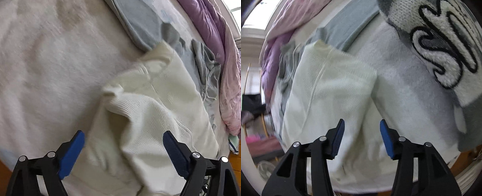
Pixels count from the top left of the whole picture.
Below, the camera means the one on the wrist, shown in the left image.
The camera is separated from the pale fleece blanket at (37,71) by 14 cm.
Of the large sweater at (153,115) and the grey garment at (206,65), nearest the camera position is the large sweater.
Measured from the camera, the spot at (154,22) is 25 cm away.
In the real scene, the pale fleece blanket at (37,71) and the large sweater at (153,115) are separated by 19 cm, point to point.
